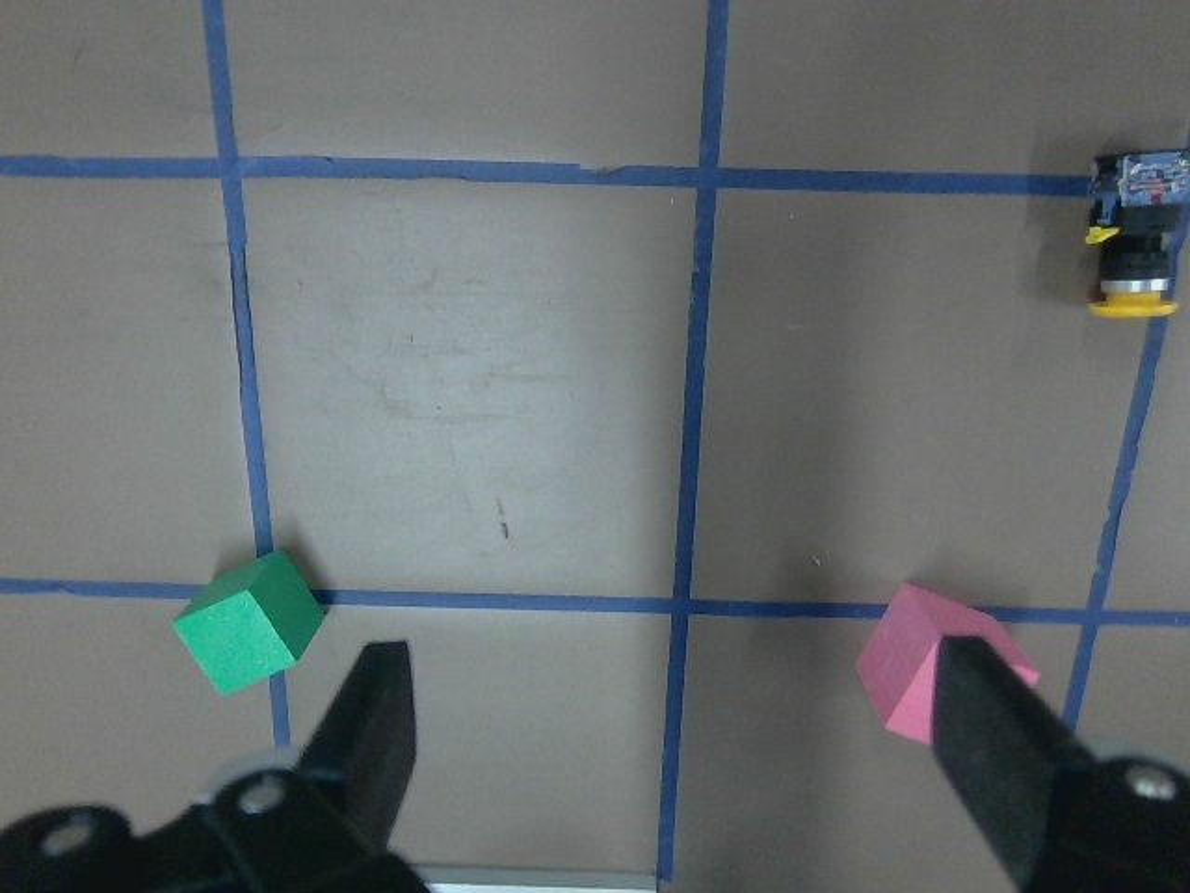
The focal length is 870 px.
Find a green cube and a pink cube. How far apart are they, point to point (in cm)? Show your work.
Green cube: at (250, 624), depth ≈ 45.0 cm
Pink cube: at (899, 661), depth ≈ 46.8 cm
Offset in the image plane ≈ 34.3 cm
Depth offset = 46.8 - 45.0 = 1.8 cm
Straight-line distance = sqrt(offset in the image plane^2 + depth offset^2) = sqrt(34.3^2 + 1.8^2) = 34.3 cm
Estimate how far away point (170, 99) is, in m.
0.42
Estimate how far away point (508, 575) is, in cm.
49.8
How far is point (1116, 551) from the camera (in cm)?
49.0
